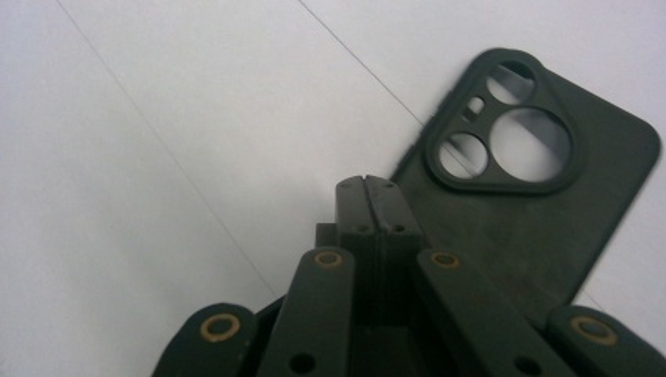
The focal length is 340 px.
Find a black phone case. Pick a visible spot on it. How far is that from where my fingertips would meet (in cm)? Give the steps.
Where the fingertips would meet: pixel (359, 208), depth ≈ 11.2 cm
Black phone case: pixel (530, 228), depth ≈ 12.2 cm
Forward = object depth - fingertip depth = 12.2 - 11.2 = 1.0 cm
Right of the fingertips ≈ 6.2 cm
Down from the fingertips ≈ 0.8 cm
Distance = √(forward² + right² + down²) = √(1.0² + 6.2² + 0.8²) = 6.3 cm
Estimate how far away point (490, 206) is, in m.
0.124
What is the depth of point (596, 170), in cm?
12.5
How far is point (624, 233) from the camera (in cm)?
13.0
